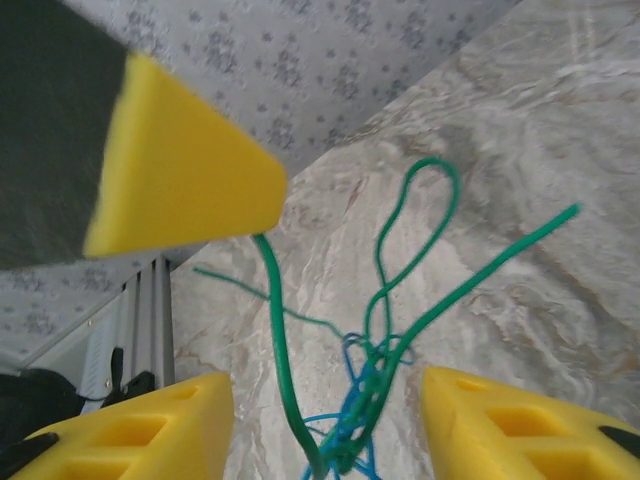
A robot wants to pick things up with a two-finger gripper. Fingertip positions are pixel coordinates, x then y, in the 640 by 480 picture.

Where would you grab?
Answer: [[480, 259], [514, 280]]

